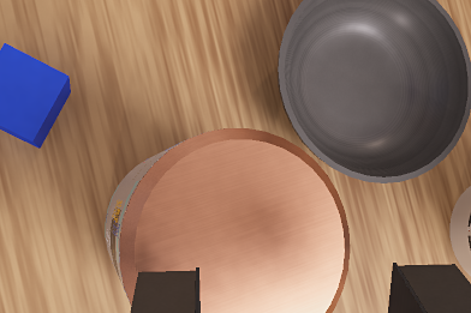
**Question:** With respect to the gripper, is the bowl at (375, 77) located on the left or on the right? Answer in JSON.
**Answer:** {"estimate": "right"}

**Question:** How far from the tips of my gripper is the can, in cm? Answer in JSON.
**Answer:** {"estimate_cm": 3.3}

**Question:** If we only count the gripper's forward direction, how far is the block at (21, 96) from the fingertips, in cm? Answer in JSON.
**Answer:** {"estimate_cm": 10.2}

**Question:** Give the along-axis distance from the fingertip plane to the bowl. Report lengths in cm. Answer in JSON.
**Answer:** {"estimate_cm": 17.8}

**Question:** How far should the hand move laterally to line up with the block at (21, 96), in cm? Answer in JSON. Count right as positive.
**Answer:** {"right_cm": -9.7}

